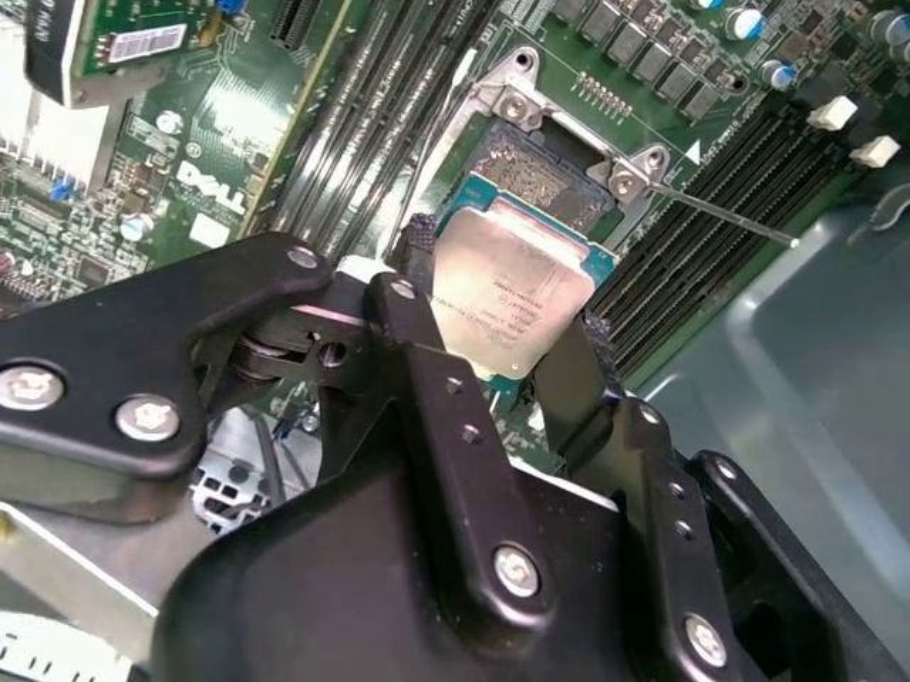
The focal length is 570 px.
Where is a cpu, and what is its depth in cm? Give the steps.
Pixel: (519, 284)
Opposite edges: (434, 243), (565, 326)
Size in the image = √((565 − 434)² + (326 − 243)²) = 155 px
Actual size ≈ 4.1 cm
Depth = focal length × actual size / size in the image = 570 × 4.1 / 155 = 15.1 cm
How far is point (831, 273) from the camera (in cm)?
19.2
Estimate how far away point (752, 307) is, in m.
0.215
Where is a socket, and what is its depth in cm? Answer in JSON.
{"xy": [548, 176], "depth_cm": 19.8}
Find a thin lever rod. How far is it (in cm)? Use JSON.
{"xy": [725, 213], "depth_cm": 15.2}
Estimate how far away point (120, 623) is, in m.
0.058
